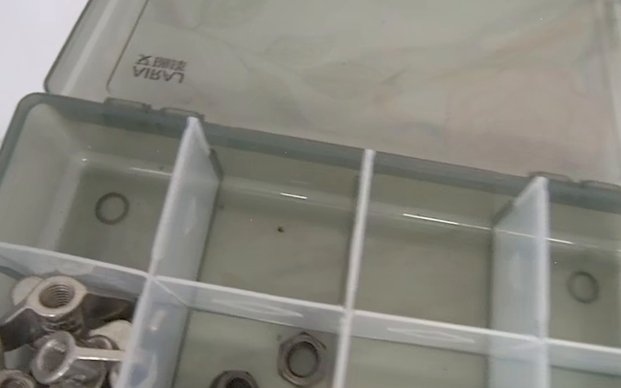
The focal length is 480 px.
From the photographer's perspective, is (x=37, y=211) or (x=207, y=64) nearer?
(x=37, y=211)

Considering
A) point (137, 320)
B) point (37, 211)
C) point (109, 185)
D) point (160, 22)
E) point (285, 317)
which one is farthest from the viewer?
point (160, 22)

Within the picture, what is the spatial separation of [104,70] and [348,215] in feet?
0.457

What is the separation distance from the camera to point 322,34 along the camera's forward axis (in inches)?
11.45

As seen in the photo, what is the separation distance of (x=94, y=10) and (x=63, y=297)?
0.463 ft

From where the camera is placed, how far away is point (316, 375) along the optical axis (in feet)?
0.684

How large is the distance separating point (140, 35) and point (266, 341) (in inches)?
6.54

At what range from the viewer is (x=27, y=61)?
286 millimetres

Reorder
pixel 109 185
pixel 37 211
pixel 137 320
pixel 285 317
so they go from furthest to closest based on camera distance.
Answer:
pixel 109 185, pixel 37 211, pixel 285 317, pixel 137 320

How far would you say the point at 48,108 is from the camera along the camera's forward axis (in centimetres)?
22.4

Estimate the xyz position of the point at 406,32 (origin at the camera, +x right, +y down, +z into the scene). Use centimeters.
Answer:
(5.9, -9.0, 29.3)

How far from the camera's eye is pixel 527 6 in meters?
0.303

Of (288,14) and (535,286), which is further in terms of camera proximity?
(288,14)

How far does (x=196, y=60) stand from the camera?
270 mm

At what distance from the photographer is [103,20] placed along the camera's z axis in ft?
0.884

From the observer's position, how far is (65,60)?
0.245 metres

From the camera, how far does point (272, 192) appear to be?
0.815ft

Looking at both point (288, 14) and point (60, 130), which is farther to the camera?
point (288, 14)

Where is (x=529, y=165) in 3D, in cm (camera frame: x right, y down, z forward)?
(12.0, -1.4, 25.3)

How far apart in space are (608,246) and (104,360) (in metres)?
0.241

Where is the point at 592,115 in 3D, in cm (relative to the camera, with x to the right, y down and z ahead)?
(16.2, -4.1, 26.4)

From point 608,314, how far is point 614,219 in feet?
0.153

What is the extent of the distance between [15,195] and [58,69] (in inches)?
2.35
